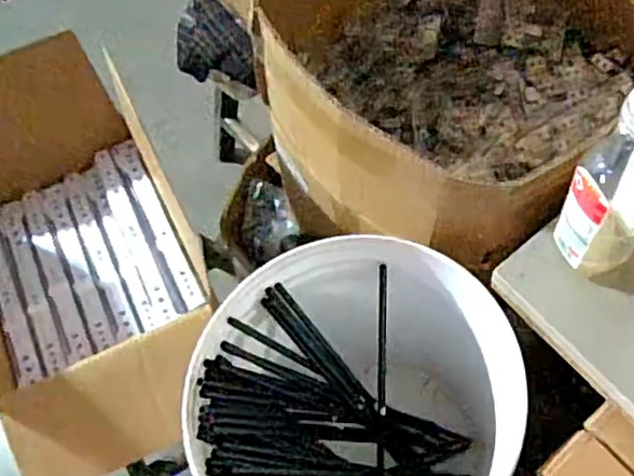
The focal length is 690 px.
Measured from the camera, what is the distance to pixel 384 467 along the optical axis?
811 mm

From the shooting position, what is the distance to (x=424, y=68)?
0.980 metres

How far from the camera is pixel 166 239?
93.4cm

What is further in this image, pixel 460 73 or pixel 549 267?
pixel 460 73

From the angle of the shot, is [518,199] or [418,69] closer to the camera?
[518,199]

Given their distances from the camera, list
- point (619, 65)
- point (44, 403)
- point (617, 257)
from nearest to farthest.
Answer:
point (617, 257)
point (44, 403)
point (619, 65)

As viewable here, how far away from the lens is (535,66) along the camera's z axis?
38.15 inches

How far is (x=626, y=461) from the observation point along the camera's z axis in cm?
56.7

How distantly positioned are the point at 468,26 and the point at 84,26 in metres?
1.740

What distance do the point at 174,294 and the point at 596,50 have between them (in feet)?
2.199

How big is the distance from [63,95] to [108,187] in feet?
0.450

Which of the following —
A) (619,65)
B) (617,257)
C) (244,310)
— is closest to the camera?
(617,257)

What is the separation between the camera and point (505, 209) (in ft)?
2.074

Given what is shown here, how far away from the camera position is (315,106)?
68.9 cm

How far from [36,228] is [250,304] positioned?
428 mm

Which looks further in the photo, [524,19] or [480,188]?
[524,19]

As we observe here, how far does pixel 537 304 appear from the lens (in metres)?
0.600

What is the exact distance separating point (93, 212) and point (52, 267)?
9.6cm

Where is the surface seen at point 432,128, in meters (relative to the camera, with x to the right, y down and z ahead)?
(0.166, -0.154, 0.950)

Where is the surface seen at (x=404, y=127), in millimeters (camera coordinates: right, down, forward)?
(125, -154, 947)

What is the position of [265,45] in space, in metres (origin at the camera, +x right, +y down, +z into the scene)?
(-0.049, -0.200, 0.723)

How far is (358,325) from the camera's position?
86.9 centimetres

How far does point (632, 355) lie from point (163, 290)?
57.1 cm
